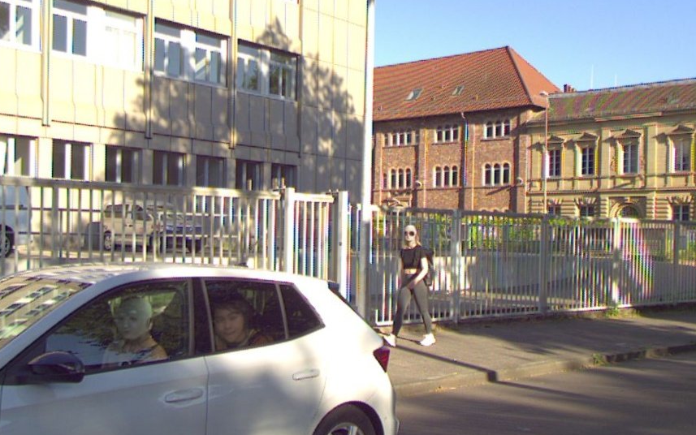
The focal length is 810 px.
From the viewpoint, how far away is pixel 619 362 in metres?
11.2

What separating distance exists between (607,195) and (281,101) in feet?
98.0

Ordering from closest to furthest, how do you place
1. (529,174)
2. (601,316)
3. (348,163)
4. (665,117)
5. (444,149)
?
1. (601,316)
2. (348,163)
3. (665,117)
4. (529,174)
5. (444,149)

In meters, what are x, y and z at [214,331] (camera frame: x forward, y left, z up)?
(4.19, 0.71, -0.58)

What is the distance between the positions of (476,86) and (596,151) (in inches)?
478

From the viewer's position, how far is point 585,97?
63853mm

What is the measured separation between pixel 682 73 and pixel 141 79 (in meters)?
43.3

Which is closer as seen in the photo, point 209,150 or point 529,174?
point 209,150

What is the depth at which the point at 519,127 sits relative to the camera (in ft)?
209

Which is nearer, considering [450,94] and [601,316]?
[601,316]

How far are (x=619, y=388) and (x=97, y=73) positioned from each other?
2587 cm

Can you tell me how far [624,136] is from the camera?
193 ft

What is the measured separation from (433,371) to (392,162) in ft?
203

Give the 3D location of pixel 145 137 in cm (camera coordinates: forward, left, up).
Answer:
(3221, 825, 313)

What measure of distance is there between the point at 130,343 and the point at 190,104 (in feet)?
102

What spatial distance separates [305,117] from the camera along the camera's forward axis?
1572 inches

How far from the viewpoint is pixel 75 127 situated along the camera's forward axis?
29.6m

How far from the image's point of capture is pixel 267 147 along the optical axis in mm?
37726

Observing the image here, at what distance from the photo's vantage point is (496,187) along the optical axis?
64751 millimetres

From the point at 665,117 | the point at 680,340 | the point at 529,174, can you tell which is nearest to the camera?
the point at 680,340

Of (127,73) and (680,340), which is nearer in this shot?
(680,340)

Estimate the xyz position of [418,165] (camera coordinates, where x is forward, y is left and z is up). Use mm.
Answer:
(69332, -5763, 4231)

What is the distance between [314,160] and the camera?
4041 centimetres
